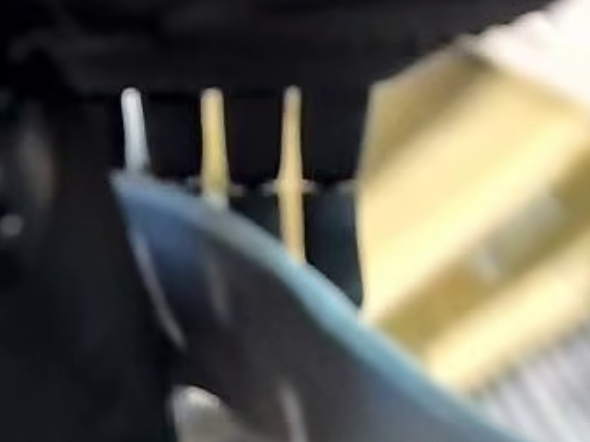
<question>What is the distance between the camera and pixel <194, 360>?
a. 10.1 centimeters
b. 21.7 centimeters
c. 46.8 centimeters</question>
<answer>a.</answer>
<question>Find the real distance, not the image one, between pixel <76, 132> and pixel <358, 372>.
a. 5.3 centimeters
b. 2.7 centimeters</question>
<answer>a.</answer>
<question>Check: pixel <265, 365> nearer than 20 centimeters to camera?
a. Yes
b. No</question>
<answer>a.</answer>
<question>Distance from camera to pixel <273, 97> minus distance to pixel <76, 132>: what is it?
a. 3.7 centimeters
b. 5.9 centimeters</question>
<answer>a.</answer>
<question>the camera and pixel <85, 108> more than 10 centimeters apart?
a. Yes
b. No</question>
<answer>b.</answer>
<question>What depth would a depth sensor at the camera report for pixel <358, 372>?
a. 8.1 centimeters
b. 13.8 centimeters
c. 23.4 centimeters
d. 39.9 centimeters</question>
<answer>a.</answer>
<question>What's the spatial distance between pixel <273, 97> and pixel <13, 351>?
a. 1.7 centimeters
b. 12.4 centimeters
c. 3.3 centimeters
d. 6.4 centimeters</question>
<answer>d.</answer>
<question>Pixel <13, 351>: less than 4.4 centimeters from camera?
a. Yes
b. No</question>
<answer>b.</answer>
